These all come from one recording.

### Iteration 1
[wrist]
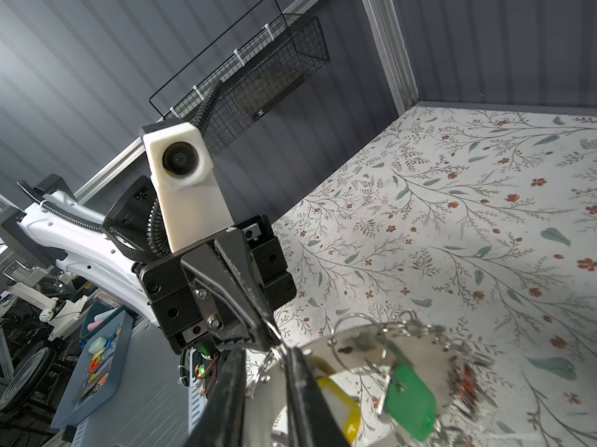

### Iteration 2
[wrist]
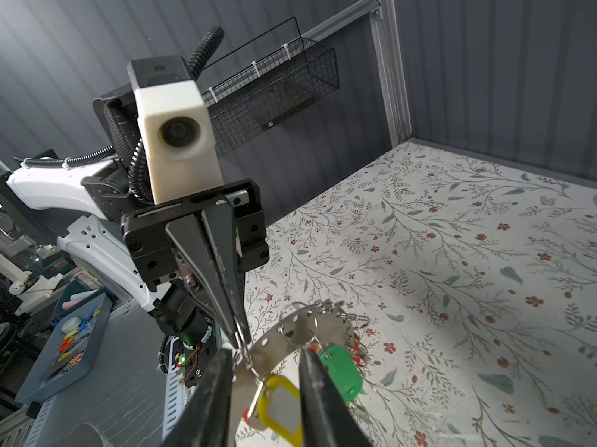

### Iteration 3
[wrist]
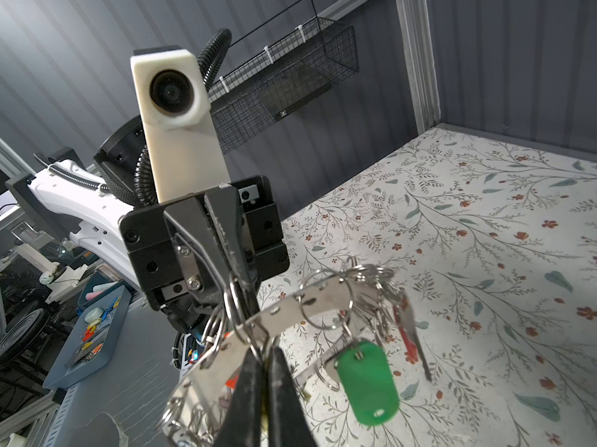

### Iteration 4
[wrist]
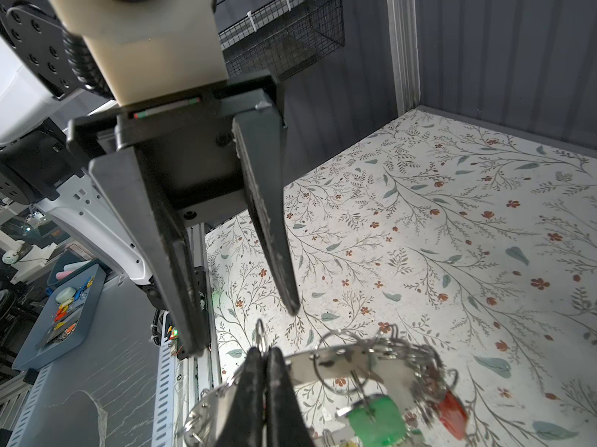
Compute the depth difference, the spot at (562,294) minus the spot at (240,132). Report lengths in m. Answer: ~0.256 m
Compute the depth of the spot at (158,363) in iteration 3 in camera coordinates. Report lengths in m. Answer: ~0.545 m
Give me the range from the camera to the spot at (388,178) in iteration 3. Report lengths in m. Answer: ~0.687 m
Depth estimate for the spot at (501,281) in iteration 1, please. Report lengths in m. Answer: ~0.366 m
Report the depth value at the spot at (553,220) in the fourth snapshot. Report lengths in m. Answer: ~0.426 m
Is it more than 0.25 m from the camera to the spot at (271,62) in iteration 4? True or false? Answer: true
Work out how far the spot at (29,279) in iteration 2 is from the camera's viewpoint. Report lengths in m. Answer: ~0.950 m
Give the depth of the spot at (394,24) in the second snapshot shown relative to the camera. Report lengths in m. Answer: ~0.704 m
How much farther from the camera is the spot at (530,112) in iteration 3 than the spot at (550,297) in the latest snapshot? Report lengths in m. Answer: 0.220 m
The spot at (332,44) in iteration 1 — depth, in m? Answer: ~0.679 m
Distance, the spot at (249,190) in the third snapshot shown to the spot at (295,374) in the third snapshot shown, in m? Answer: ~0.349 m
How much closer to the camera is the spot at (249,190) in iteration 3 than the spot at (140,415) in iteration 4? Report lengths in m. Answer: 0.237 m
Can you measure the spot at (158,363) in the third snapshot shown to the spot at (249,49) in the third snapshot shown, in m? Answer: ~0.721 m
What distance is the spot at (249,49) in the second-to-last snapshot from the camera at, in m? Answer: ~0.580 m
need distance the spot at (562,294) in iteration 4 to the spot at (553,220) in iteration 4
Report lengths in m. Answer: ~0.120 m
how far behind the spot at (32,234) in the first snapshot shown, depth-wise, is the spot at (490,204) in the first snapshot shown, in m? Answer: ~0.154 m
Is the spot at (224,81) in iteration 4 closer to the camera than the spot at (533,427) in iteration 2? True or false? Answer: true
